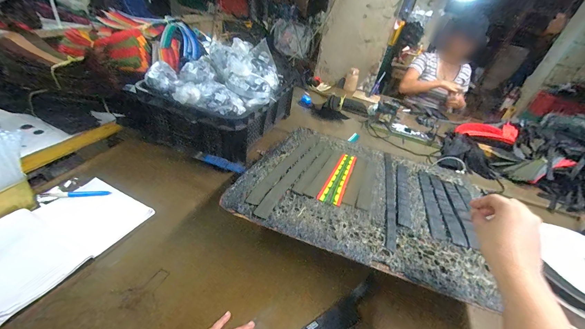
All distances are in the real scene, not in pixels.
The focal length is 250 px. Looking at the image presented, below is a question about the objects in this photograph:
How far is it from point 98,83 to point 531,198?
1.679 m

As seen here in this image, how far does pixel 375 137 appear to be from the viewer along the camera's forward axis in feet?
3.844

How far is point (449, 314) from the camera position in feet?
1.680

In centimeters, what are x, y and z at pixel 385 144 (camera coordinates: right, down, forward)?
(42.8, -9.1, 115.4)

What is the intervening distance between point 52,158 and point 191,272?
58.4cm

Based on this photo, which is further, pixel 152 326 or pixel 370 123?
pixel 370 123

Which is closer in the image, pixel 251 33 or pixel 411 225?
pixel 411 225

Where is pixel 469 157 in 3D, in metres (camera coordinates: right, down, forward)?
(0.766, -0.031, 1.086)

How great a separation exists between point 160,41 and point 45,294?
871 mm

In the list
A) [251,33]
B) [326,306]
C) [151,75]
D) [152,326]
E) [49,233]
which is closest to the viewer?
[152,326]

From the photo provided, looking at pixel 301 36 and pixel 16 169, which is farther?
pixel 301 36

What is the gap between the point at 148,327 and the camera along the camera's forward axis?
16.99 inches

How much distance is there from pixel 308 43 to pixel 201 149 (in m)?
1.911

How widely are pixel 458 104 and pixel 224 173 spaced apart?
5.583 ft

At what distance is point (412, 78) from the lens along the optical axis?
66.53 inches

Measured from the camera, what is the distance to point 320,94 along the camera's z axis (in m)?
1.667

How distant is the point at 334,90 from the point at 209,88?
1212 mm

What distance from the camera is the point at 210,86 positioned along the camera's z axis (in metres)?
0.767

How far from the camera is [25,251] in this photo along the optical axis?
1.712 feet

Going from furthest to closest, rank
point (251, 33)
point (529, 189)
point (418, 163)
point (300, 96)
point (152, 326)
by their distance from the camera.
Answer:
point (251, 33)
point (300, 96)
point (529, 189)
point (418, 163)
point (152, 326)

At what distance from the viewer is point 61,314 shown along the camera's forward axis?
16.70 inches

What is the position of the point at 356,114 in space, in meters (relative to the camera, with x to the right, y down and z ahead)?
(0.350, -0.273, 1.363)

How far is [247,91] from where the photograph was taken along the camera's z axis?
0.824 meters
